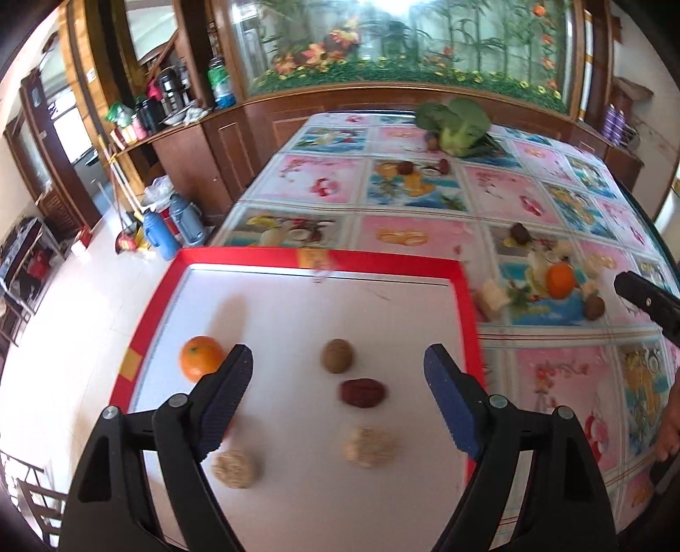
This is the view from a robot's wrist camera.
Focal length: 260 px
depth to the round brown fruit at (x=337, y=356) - 164 millimeters.
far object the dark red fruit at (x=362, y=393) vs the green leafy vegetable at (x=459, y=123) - The green leafy vegetable.
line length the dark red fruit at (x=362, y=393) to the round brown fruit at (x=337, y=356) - 30 millimeters.
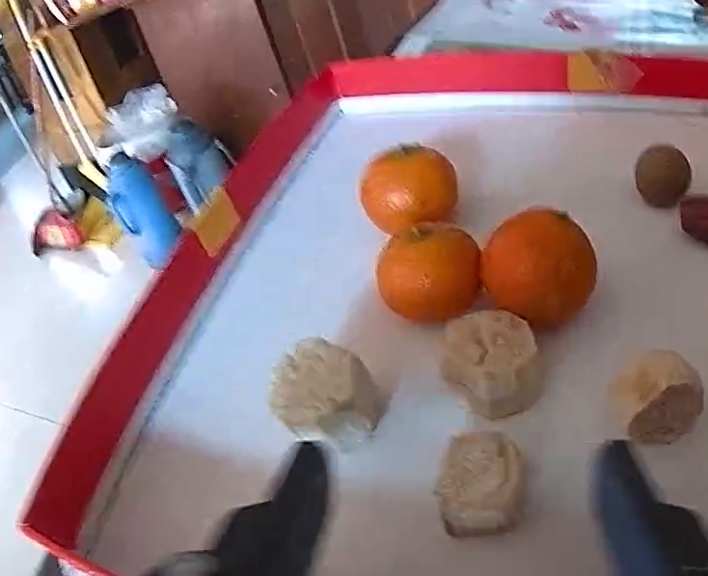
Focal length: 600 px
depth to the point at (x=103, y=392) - 178 millimeters.
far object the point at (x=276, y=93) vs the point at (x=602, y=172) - The point at (x=276, y=93).
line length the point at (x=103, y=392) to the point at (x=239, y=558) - 118 millimeters.
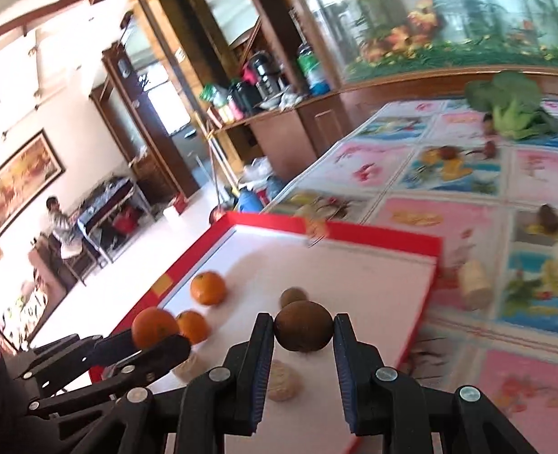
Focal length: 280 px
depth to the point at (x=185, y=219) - 3029 millimeters.
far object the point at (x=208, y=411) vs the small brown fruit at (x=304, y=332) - The small brown fruit at (x=304, y=332).
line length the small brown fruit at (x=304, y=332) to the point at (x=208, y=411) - 58 millimeters.
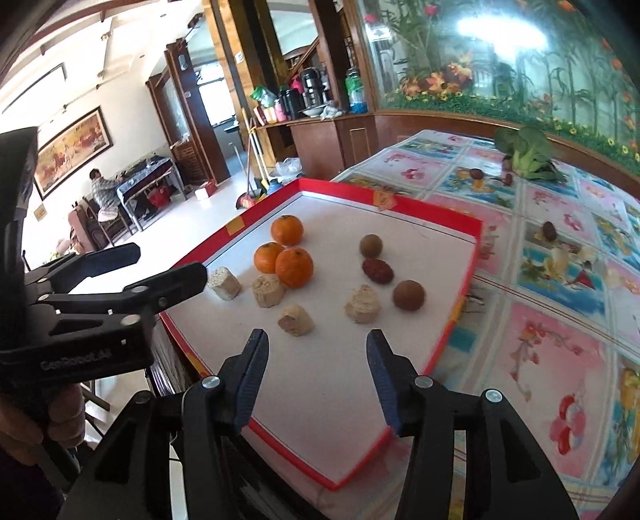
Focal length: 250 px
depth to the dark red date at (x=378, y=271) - 205 millimeters.
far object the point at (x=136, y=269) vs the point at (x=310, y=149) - The point at (x=136, y=269).
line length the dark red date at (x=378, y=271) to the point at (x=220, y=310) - 151 millimeters.
